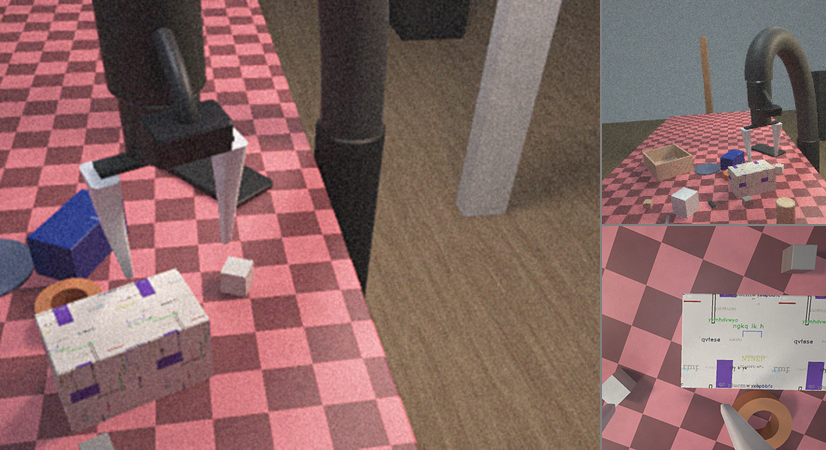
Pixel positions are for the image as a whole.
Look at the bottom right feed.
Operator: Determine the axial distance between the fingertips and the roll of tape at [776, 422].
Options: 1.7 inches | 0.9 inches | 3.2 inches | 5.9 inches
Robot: 1.7 inches
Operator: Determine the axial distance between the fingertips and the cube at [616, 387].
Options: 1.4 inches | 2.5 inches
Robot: 1.4 inches
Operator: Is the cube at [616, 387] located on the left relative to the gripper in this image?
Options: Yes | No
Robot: Yes
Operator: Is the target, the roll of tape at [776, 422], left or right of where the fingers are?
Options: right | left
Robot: right
